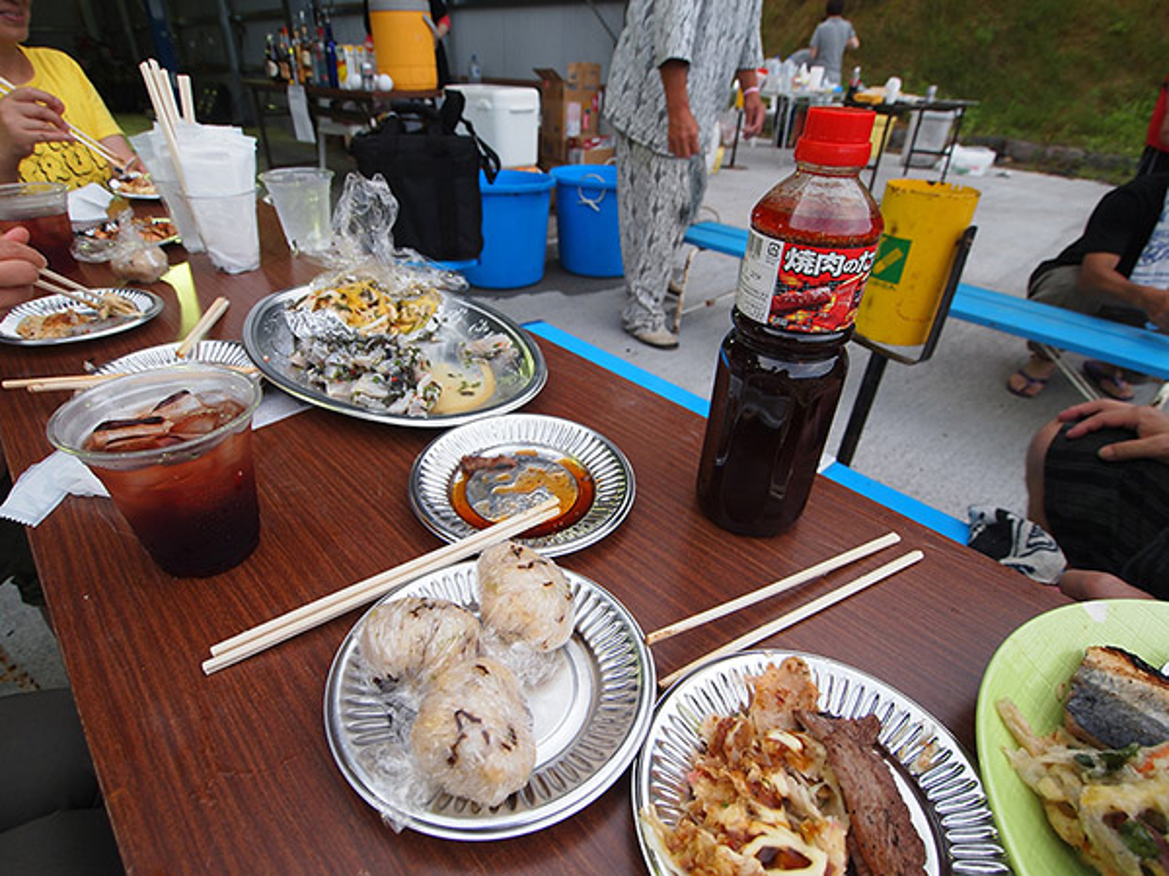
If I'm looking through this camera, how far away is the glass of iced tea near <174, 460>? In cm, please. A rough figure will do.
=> 32
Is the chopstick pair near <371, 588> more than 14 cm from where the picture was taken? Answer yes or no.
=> Yes.
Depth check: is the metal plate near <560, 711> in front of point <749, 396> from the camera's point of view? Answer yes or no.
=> Yes.
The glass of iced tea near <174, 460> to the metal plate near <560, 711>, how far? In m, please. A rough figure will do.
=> 0.21
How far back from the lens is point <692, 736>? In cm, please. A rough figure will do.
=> 29
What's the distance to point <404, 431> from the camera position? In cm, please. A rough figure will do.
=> 50
